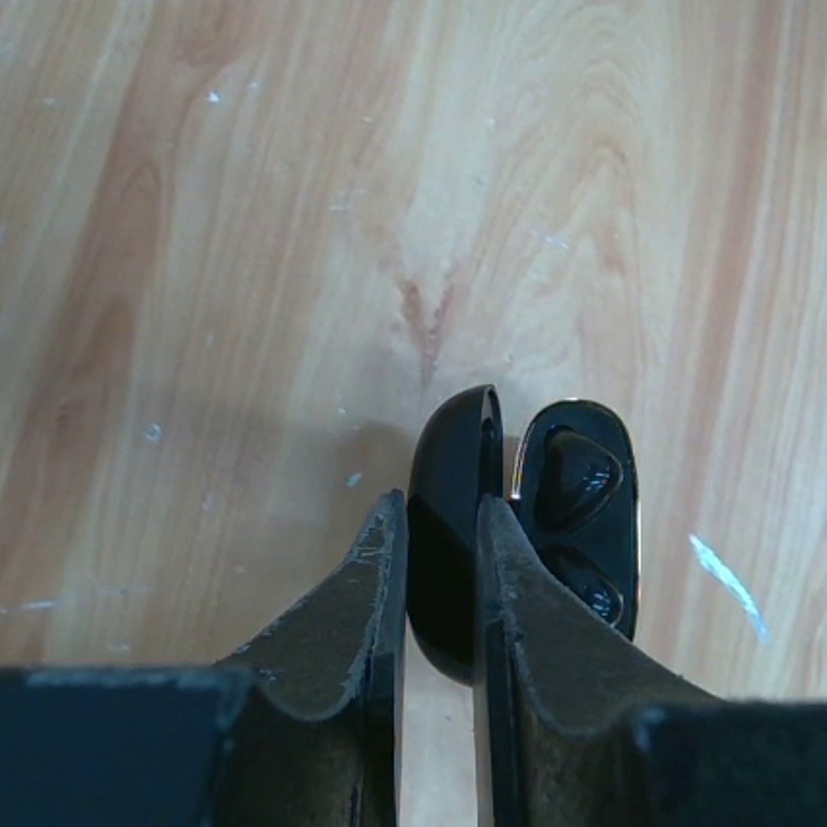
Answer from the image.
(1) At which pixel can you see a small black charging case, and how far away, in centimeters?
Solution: x=455, y=453, 14 cm
